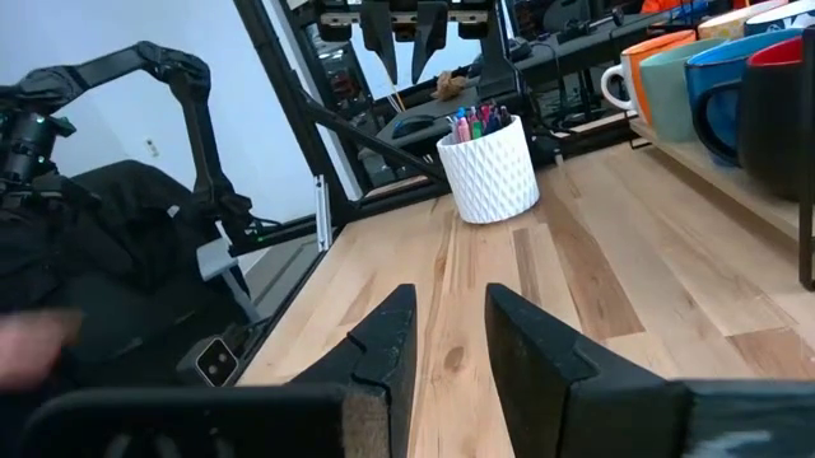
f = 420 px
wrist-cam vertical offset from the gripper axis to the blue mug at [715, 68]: Up by 0.063 meters
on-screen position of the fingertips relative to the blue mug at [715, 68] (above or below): Below
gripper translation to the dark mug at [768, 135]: Right by 0.246 meters, then up by 0.016 meters, then forward by 0.210 meters
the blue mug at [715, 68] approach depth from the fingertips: 0.294 meters
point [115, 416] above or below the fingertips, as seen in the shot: Below
